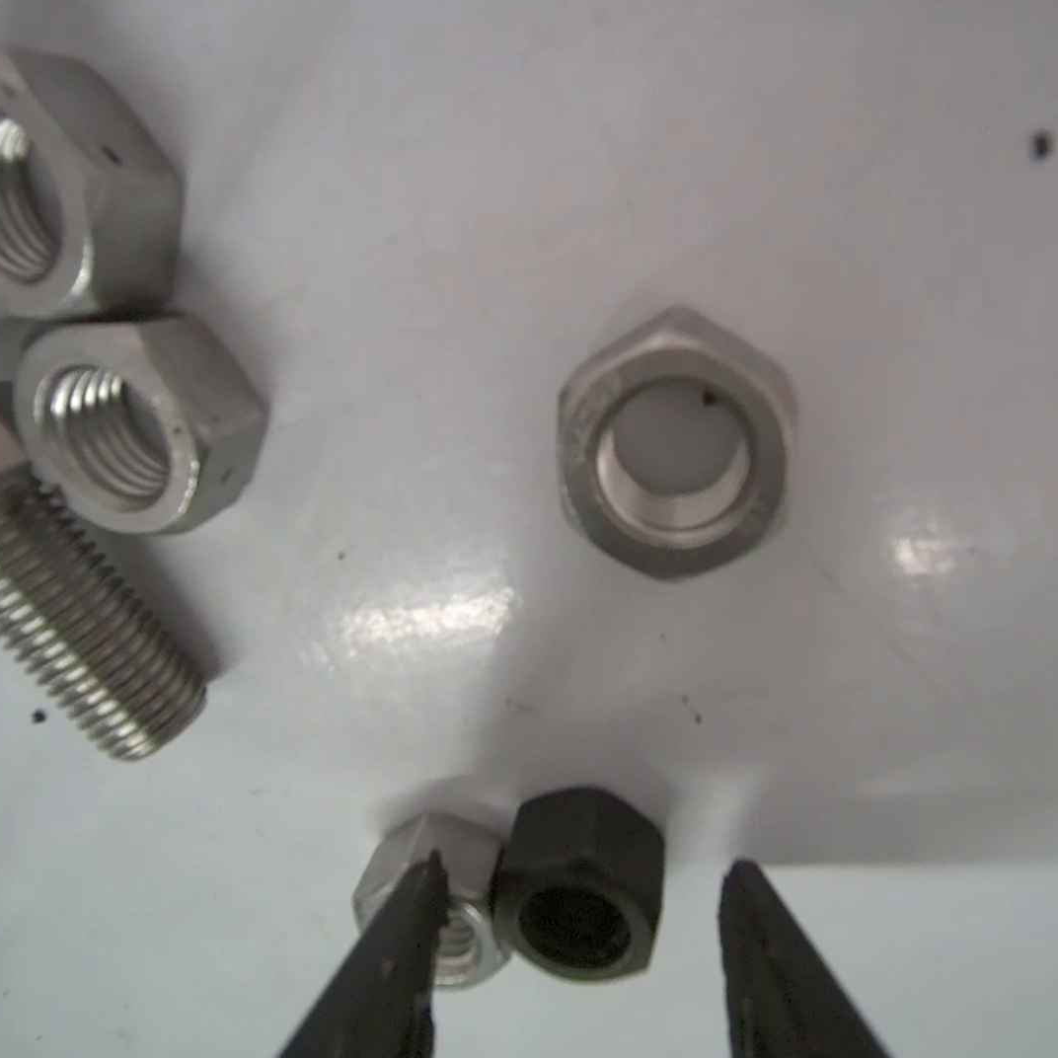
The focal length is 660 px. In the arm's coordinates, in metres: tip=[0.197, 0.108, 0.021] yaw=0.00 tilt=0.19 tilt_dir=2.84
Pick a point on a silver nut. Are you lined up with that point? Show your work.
Silver nut: at (685, 534)
Where the gripper would land: (572, 901)
Gap right in the image ≈ 0.012 m
Gap up in the image ≈ 0.055 m
Image right, in the arm's axes = (cos(yaw), sin(yaw)) = (cos(0.00), sin(0.00)) = (1.000, 0.000)
Image up, in the arm's axes = (-sin(yaw), cos(yaw)) = (0.000, 1.000)
Move = gap right × image right + gap up × image up = 0.012 × (1.000, 0.000) + 0.055 × (0.000, 1.000) = (0.012, 0.055) m
New position = tip + move = (0.197, 0.108) + (0.012, 0.055) = (0.209, 0.163) m
Length of the move = √(0.012² + 0.055²) = 0.056 m
Lined up (within 0.02 m)? 0.056 ≥ 0.02, so no
